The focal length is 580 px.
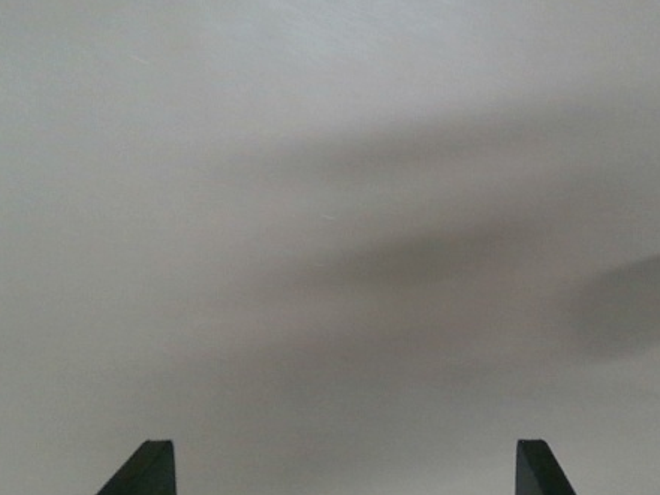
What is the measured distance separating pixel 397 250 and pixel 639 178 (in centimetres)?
19.4

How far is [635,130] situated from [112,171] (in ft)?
1.295

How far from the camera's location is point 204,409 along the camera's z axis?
51.4 cm

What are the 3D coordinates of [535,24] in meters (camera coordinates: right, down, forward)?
(0.145, -0.158, 0.395)

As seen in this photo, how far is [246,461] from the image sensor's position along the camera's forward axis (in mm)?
527

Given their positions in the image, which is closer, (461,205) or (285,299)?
(461,205)

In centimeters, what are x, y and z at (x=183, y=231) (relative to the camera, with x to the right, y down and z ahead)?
(-11.4, -1.3, 46.5)

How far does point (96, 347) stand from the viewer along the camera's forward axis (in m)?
0.503

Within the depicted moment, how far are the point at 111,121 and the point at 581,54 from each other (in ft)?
1.141

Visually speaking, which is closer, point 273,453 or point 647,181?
point 647,181

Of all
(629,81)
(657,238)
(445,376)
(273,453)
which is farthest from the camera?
(273,453)

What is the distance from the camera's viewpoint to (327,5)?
15.90 inches

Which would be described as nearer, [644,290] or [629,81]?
[629,81]

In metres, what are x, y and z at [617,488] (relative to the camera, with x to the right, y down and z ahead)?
(0.259, 0.218, 0.505)

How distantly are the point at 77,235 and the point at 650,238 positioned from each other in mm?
451

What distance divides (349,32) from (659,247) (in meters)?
0.291

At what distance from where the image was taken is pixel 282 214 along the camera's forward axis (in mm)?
454

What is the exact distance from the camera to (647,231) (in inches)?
17.04

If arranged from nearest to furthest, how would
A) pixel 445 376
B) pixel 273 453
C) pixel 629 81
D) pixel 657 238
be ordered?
pixel 629 81 → pixel 657 238 → pixel 445 376 → pixel 273 453

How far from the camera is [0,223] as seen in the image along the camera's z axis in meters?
0.475

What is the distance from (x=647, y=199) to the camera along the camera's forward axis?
1.396 ft

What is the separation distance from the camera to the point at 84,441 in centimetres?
53.4

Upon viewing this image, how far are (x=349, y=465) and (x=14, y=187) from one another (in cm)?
35.8
